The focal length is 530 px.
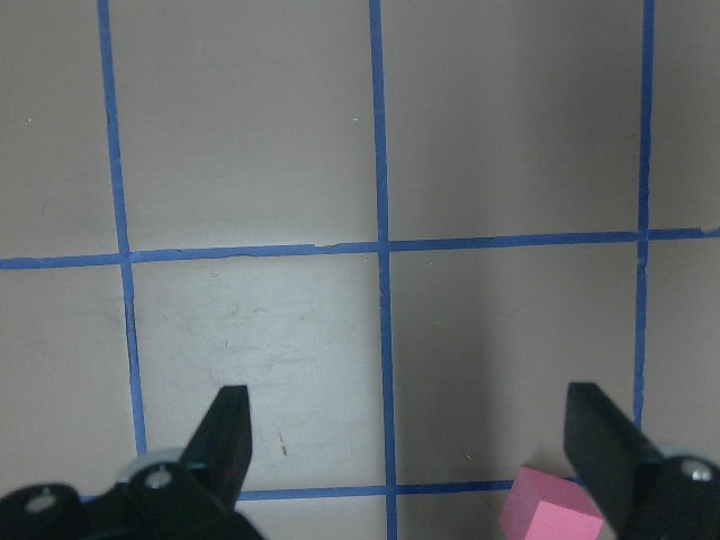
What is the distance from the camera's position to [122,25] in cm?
46.0

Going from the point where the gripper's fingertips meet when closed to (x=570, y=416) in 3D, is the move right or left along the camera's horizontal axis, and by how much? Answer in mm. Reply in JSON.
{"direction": "right", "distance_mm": 43}

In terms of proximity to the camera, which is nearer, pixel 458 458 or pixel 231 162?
pixel 231 162

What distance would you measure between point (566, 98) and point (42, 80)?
46.7 cm

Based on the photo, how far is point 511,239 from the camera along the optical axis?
1.592ft

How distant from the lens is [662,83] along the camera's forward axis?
1.543ft

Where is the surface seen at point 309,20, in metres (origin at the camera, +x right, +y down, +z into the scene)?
(-0.052, -0.217, 0.461)

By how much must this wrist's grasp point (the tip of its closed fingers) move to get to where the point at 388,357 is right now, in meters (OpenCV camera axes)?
(0.007, 0.045, 0.338)

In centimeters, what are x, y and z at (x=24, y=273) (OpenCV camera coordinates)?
(-31.9, 0.5, 48.5)

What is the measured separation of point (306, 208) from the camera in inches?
18.90

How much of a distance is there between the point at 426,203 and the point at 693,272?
25.9 cm

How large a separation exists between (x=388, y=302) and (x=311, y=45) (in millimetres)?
240

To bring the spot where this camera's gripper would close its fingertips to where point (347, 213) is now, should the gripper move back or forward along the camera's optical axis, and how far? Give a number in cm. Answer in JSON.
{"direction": "forward", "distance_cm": 32.2}

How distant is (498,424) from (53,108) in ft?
1.648

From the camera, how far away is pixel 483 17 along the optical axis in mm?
462

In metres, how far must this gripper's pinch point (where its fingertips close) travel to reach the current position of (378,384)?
0.349

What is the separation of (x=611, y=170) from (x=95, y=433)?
0.544 meters

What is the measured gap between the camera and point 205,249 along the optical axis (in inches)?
19.04

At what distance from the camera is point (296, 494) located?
513 millimetres

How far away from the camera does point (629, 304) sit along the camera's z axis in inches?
19.44

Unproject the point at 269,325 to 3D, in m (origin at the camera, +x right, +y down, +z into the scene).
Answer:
(-0.093, 0.054, 0.493)

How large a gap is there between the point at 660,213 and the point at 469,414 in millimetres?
258

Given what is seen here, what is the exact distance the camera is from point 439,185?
18.85 inches
